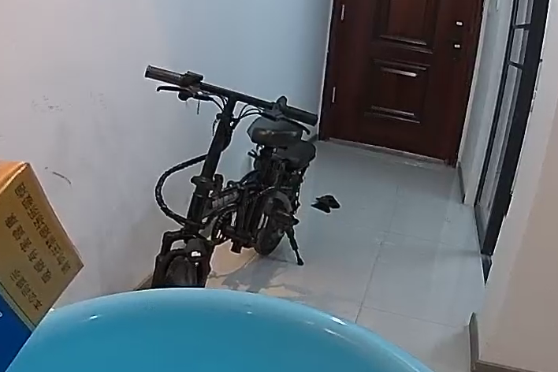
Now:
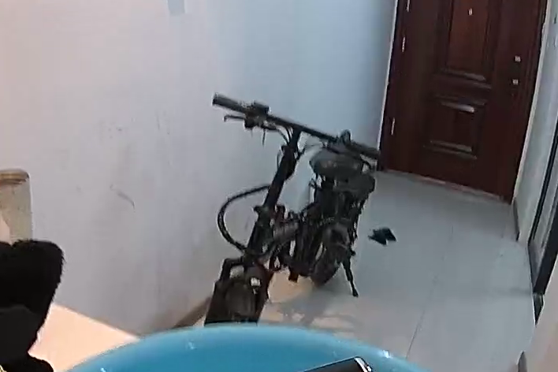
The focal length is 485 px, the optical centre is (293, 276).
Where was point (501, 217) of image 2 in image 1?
[446, 181]
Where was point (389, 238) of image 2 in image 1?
[333, 205]
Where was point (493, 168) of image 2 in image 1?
[437, 132]
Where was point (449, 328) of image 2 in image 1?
[397, 292]
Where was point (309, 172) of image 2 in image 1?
[247, 141]
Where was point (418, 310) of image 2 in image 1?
[364, 276]
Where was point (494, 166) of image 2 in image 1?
[437, 130]
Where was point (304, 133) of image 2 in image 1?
[239, 101]
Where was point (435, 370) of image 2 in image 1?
[385, 335]
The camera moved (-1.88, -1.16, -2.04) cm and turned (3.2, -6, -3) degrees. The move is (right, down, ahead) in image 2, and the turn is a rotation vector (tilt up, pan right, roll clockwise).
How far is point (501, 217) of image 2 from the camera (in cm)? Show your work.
Match in image 1: (446, 181)
Lens distortion: too large to triangulate
Depth ~ 332.8 cm
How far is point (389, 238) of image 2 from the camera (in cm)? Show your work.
Match in image 1: (333, 205)
Lens distortion: small
Corrected for the turn = (333, 205) rotated by (-3.2, 6, 3) degrees = (387, 235)
Parallax in y = 235 - 238 = -3 px, too small to triangulate
Depth ~ 271.6 cm
